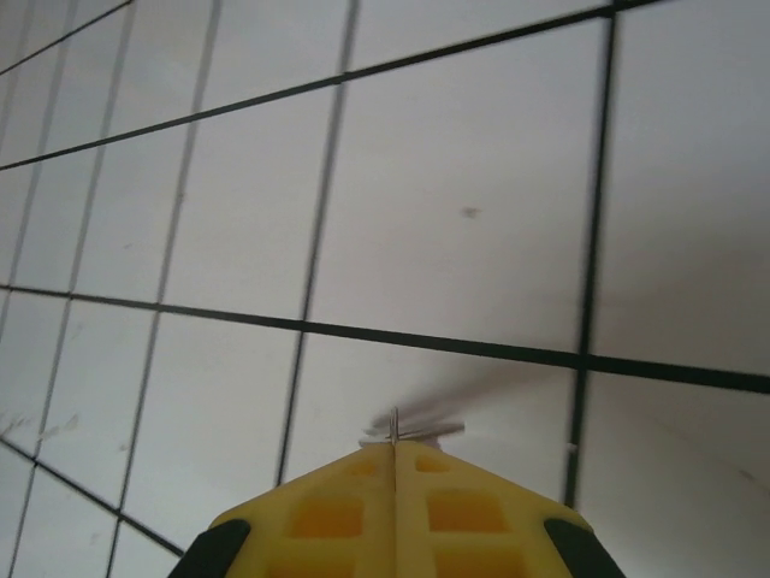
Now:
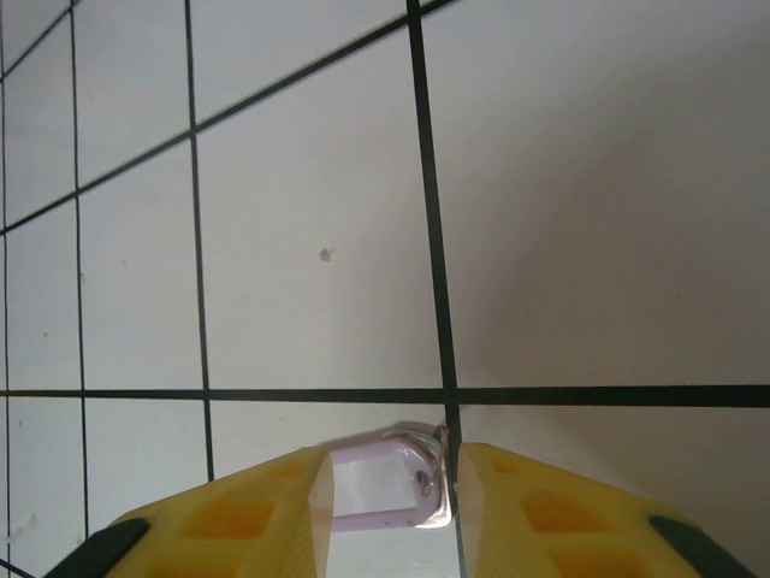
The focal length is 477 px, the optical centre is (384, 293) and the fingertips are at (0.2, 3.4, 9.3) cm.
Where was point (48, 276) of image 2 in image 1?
[143, 191]
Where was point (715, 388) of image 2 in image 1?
out of view
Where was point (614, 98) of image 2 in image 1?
out of view
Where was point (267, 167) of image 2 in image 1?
[420, 123]
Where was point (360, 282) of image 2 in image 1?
[504, 244]
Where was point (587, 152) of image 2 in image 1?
out of view
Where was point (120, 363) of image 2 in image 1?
[209, 283]
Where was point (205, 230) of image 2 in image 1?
[336, 171]
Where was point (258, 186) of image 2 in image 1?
[406, 138]
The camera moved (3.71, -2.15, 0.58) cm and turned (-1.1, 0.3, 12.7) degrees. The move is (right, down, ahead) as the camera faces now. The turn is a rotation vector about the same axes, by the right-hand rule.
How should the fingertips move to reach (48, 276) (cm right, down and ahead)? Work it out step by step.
Match in image 1: (143, 191)
Lens distortion: small
With the camera's turn undone = (143, 191) rotated by (1.1, -0.3, -12.7) degrees = (121, 237)
Disparity in x = 121 - 48 = 73 px
Pixels from centre = 121 - 384 = -263 px
Depth = (focal length × move right - pixels from centre × move ahead) / disparity = (477 × 3.71 - (-263) × 0.58) / 73 = (1769.67 - (-152.54)) / 73 = 1922.21 / 73 = 26.3 cm
Right of the camera ≈ -18.8 cm
Down from the camera ≈ -1.0 cm
Offset = (right, down, depth) - fingertips = (-18.8, -1.0, 26.3) - (0.2, 3.4, 9.3) = (-19.0, -4.4, 17.0) cm
If I closed now, would that point be between the fingertips? no
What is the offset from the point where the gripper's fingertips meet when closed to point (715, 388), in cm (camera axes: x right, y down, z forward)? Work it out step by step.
Match in image 1: out of view, so can't triangulate
Depth by eye ≈ 8.7 cm
Right of the camera = (x - centre x) × depth / focal length = (715 - 384) × 8.7 / 477 = 6.0 cm
Down from the camera = (y - centre y) × depth / focal length = (388 - 293) × 8.7 / 477 = 1.7 cm
Offset = (right, down, depth) - fingertips = (6.0, 1.7, 8.7) - (0.2, 3.4, 9.3) = (5.8, -1.7, -0.6) cm
If I closed now, would that point be between the fingertips? no
